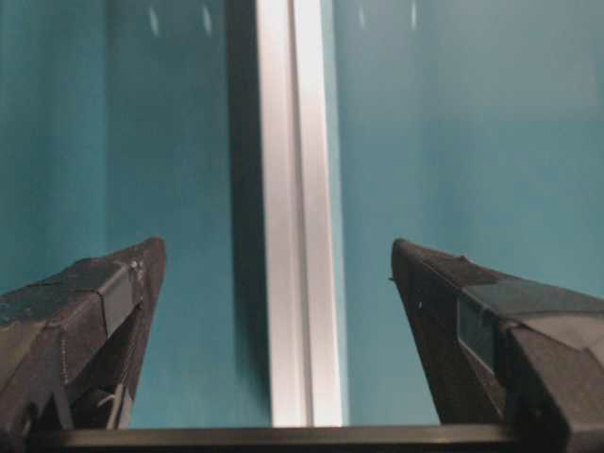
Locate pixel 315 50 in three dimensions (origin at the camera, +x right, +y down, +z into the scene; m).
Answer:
(0.013, -0.090, 0.312)

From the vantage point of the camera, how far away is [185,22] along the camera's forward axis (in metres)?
0.36

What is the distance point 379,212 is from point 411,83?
79 mm

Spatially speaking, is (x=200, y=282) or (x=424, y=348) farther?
(x=200, y=282)

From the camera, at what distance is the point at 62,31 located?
1.166 ft

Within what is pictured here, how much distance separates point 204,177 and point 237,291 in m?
0.07

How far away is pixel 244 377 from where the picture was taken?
321 mm

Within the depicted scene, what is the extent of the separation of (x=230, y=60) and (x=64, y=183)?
119mm

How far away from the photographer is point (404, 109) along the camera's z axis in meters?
0.35

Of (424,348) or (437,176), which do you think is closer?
(424,348)

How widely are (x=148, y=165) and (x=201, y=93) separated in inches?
2.05

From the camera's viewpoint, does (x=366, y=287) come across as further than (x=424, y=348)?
Yes

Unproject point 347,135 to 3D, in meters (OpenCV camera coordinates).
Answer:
(0.032, -0.050, 0.343)

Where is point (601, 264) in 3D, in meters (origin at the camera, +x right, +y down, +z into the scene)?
(0.171, 0.023, 0.328)

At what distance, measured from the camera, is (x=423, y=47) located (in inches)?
13.89

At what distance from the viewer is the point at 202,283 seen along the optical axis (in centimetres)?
33.0

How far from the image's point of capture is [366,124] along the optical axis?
344mm

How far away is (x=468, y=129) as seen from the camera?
344 millimetres

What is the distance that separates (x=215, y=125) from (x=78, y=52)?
0.09 m

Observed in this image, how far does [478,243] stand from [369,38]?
0.444 ft

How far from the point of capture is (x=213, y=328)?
325mm
